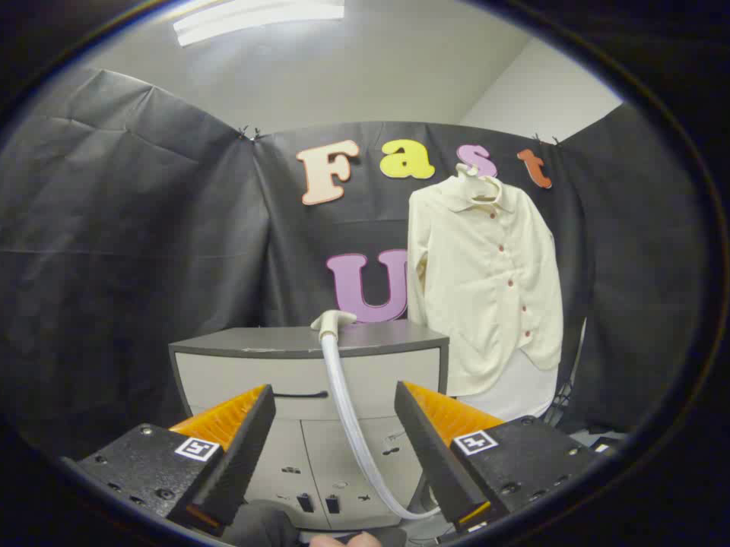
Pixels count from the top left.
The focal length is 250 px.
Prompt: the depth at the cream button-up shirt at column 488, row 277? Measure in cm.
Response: around 54.8 cm

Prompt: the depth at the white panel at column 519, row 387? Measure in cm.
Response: around 46.9 cm

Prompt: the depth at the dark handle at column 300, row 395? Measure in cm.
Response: around 36.2 cm

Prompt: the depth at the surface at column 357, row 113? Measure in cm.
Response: around 127.8 cm

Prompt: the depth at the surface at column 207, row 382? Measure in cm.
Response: around 35.7 cm

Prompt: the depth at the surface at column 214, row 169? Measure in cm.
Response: around 69.0 cm

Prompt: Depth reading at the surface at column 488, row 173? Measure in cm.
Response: around 97.4 cm

